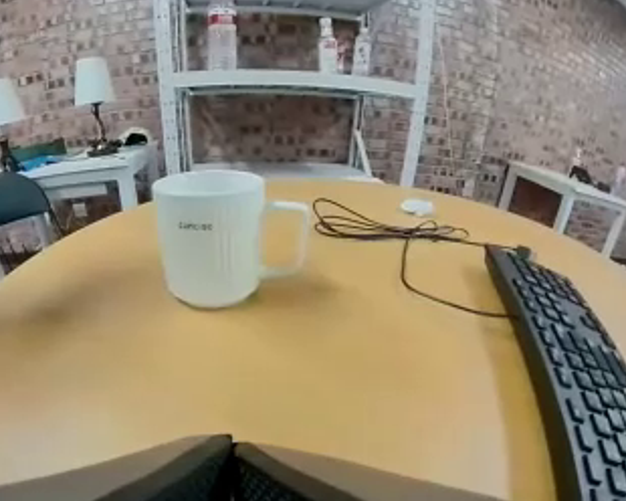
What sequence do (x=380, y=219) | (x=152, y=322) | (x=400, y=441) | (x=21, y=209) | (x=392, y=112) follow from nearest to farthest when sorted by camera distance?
(x=400, y=441), (x=152, y=322), (x=380, y=219), (x=21, y=209), (x=392, y=112)

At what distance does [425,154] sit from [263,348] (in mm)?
1915

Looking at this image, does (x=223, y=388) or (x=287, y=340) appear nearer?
(x=223, y=388)

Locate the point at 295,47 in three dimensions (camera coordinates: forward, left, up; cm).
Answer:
(146.2, 4.5, 104.0)

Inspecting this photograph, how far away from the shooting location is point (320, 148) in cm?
171.0

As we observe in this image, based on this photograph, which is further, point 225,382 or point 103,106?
point 103,106

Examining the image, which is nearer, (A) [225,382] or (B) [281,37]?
(A) [225,382]

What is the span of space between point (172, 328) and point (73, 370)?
0.079m

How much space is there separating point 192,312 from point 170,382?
74 mm

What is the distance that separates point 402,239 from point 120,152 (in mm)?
1160

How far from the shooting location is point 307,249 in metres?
0.354

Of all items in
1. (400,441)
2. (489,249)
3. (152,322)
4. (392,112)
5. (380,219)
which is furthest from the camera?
(392,112)

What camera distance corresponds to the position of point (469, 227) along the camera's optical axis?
50.1 cm

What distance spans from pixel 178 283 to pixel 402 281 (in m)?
0.214

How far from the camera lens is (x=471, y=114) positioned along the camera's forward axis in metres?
1.807

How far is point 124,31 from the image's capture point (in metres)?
1.223

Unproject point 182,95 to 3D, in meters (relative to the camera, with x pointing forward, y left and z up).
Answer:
(1.316, 0.585, 0.762)

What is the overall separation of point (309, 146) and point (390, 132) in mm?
477

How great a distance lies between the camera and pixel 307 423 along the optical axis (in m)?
0.154

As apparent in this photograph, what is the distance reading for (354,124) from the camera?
1.655m

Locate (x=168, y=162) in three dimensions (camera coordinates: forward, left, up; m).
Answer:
(0.998, 0.499, 0.328)

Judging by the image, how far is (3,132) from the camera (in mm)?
1195

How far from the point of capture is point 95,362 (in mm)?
164
